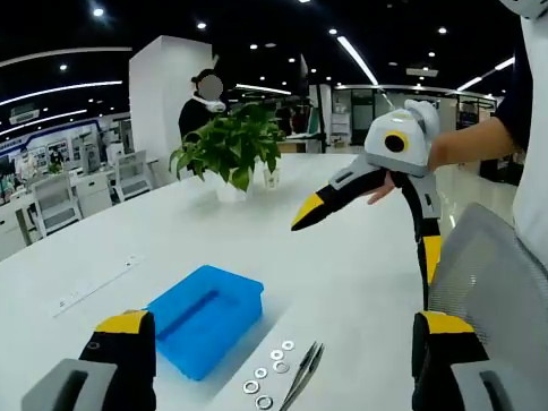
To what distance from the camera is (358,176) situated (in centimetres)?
27.3

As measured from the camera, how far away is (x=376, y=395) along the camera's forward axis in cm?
18.1

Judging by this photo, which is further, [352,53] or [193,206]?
[352,53]

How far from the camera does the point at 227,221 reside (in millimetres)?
690

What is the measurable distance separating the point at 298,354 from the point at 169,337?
18.4 cm

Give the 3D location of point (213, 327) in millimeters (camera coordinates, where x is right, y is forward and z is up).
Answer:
(-89, 306, -176)

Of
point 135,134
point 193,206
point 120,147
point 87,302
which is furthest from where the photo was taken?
point 135,134

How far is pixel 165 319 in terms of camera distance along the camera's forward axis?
0.989ft

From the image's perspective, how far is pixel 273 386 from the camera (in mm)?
214

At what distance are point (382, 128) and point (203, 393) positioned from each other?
35.9 cm

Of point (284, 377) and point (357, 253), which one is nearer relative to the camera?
point (284, 377)

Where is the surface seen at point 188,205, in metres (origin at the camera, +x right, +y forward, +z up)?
(-0.323, 0.864, 0.001)

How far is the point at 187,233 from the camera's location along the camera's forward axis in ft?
2.062

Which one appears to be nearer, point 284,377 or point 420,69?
point 284,377

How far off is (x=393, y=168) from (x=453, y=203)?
3.472 m

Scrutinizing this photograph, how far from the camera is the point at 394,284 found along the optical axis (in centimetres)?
35.8

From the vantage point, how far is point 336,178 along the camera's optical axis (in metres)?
0.286

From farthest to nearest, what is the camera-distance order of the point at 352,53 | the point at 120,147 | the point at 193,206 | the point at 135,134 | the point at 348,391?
1. the point at 352,53
2. the point at 135,134
3. the point at 120,147
4. the point at 193,206
5. the point at 348,391

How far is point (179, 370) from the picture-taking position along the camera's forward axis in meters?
0.232

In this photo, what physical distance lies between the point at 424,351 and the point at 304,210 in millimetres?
216

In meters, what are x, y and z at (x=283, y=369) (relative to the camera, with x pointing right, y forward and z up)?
(0.010, 0.237, -0.196)

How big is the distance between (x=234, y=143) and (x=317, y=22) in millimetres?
3727

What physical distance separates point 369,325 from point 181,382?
0.261 meters
